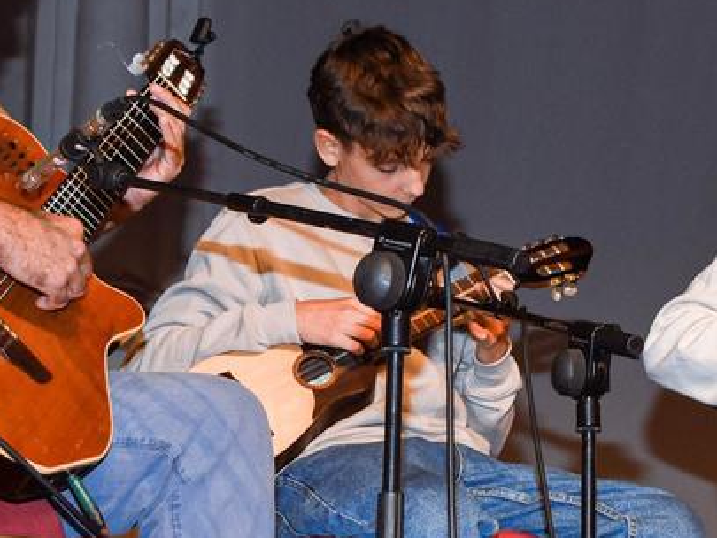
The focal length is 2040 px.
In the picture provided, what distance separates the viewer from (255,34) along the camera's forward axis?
5.11 m

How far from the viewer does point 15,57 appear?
524cm

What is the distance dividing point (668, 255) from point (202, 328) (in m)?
2.17

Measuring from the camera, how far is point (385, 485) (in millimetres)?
2331

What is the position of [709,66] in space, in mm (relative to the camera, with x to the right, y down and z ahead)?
(917, -534, 5303)

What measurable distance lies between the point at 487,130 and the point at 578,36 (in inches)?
14.1

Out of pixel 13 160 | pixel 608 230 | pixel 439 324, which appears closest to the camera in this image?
pixel 13 160

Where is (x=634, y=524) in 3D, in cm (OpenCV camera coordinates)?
(44, 41, 321)

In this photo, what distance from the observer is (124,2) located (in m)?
5.21

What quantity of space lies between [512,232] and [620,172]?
332 millimetres

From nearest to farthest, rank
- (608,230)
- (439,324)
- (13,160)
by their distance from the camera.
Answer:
(13,160) → (439,324) → (608,230)

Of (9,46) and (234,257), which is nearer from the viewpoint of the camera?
(234,257)

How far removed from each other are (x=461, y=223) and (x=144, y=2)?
97 centimetres

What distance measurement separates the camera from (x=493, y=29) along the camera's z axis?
5.26 meters

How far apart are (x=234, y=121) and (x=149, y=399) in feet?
7.90

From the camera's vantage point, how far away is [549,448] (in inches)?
199

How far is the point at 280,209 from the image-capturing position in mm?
2330

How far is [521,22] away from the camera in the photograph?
5.27 metres

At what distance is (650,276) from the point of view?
5186mm

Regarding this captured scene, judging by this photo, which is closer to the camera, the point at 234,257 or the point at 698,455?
the point at 234,257

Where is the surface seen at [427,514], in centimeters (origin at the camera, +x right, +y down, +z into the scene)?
(10, 36, 302)

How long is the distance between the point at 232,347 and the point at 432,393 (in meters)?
0.37
